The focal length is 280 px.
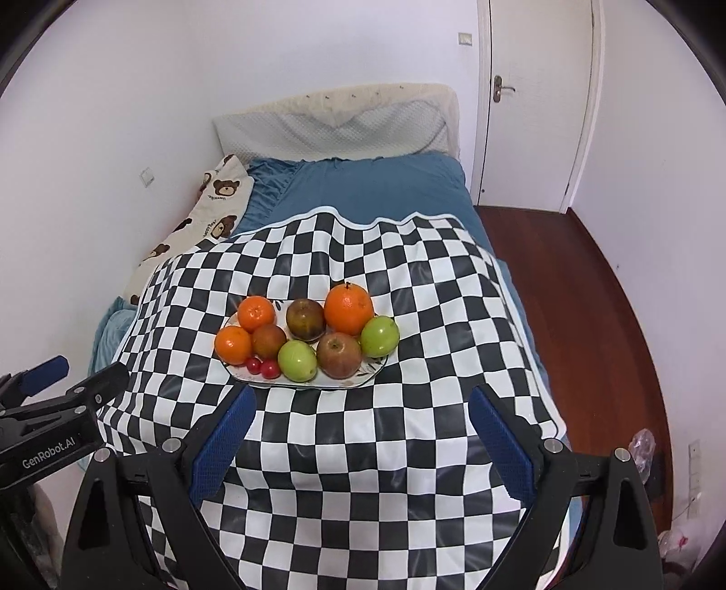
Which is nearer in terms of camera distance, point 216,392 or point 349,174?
point 216,392

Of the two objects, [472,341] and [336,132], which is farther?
[336,132]

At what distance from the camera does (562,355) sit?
1092mm

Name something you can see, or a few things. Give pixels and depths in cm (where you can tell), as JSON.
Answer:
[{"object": "wood floor", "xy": [590, 317], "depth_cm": 119.3}, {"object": "door", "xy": [539, 90]}, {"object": "oval plate", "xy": [354, 383], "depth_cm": 38.0}]

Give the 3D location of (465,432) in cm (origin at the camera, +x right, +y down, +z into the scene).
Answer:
(12.5, 14.8, 29.4)

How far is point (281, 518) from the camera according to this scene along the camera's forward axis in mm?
298

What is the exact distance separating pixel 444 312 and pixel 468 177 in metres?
1.71

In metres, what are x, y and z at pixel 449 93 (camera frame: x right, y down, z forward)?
(0.504, -1.218, 1.178)

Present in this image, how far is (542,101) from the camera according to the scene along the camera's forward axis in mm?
1122

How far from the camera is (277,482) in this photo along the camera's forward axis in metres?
0.31

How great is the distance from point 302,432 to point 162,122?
5.334 feet

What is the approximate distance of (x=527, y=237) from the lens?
1.61 meters

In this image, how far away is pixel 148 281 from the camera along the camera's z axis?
555 millimetres

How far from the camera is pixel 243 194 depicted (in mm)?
1326

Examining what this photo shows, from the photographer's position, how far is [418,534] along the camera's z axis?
0.875 ft

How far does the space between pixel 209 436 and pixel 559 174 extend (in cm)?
236.8

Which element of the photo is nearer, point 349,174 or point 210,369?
point 210,369

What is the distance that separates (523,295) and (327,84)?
1.64 metres
